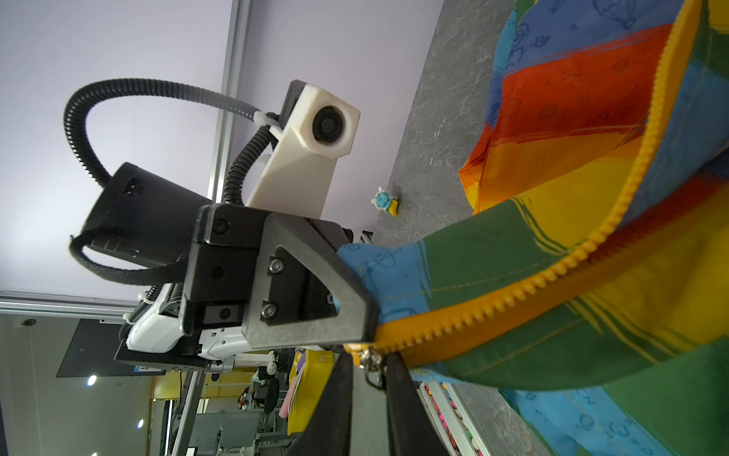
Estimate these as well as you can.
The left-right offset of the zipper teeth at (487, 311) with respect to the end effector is 4 cm right.
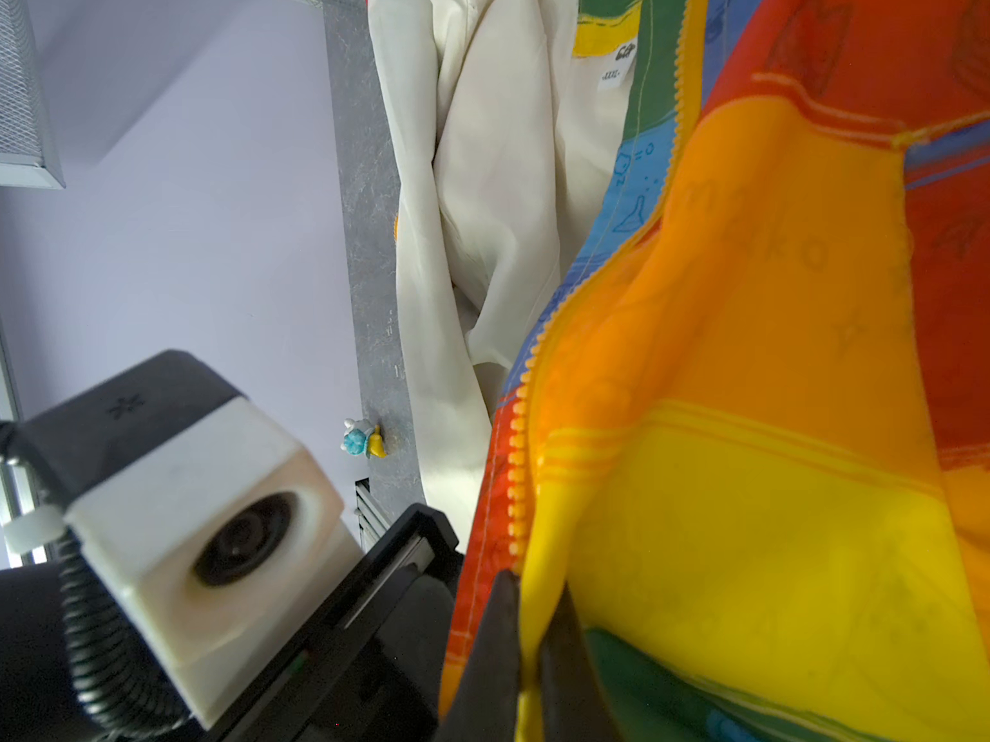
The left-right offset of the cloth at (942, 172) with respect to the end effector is 9 cm right.
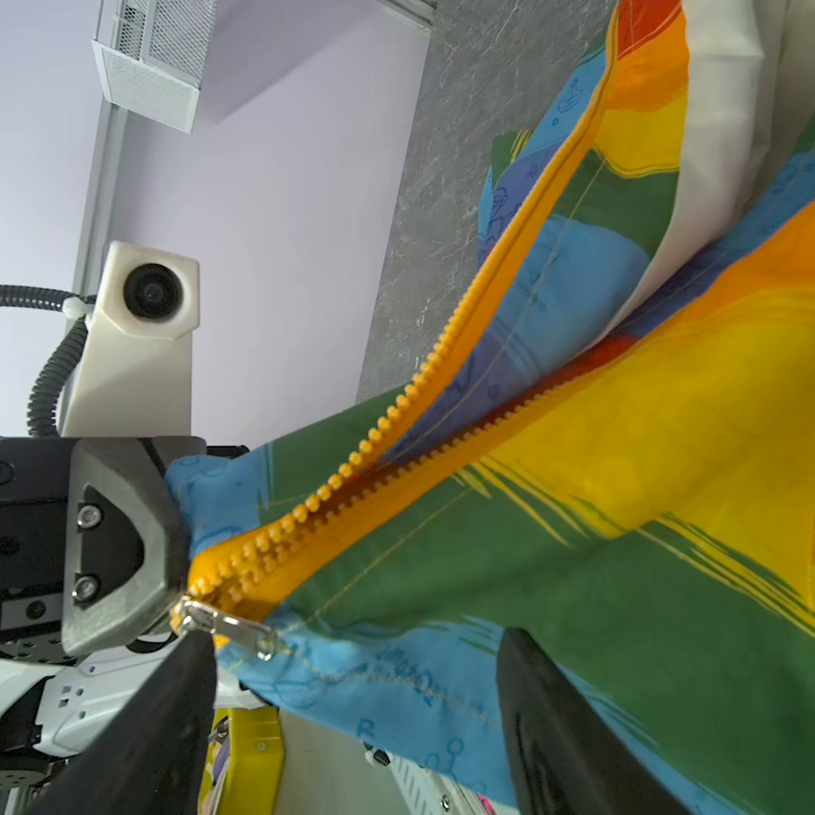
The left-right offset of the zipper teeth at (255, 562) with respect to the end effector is 2 cm left.
